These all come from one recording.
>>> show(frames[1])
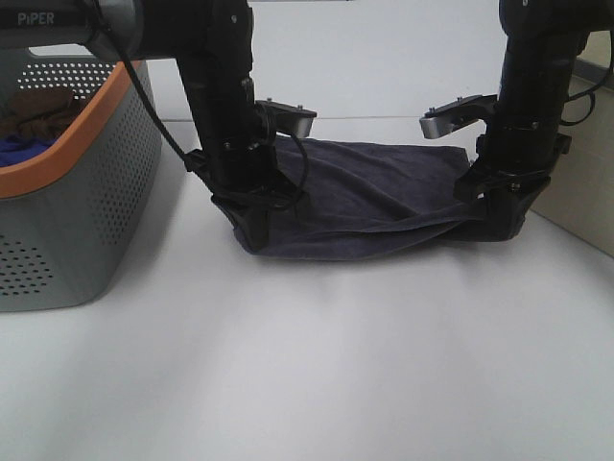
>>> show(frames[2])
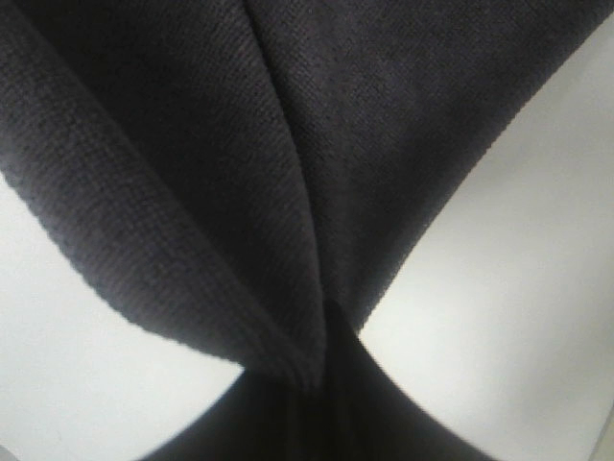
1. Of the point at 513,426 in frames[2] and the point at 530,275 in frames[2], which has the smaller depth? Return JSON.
{"value": "point at 530,275 in frames[2]"}
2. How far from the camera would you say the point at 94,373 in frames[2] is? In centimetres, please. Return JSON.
{"value_cm": 23.4}
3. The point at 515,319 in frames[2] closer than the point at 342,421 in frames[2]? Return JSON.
{"value": false}
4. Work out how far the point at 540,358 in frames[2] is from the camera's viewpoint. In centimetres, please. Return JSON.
{"value_cm": 20.7}
